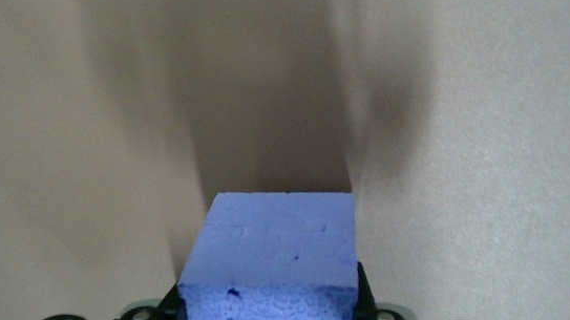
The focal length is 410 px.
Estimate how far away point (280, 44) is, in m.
0.164
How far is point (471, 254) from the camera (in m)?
0.175
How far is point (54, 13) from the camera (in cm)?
18.0
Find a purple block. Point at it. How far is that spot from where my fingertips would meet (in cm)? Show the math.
Where the fingertips would meet: pixel (276, 294), depth ~ 16.4 cm
Purple block: pixel (268, 285), depth ~ 11.9 cm
Ahead = object depth - fingertip depth = 11.9 - 16.4 = -4.5 cm
Right of the fingertips ~ 0.0 cm
Down from the fingertips ~ -2.0 cm
Distance = sqrt(ahead**2 + right**2 + down**2) = sqrt((-4.5)**2 + 0.0**2 + (-2.0)**2) = 4.9 cm
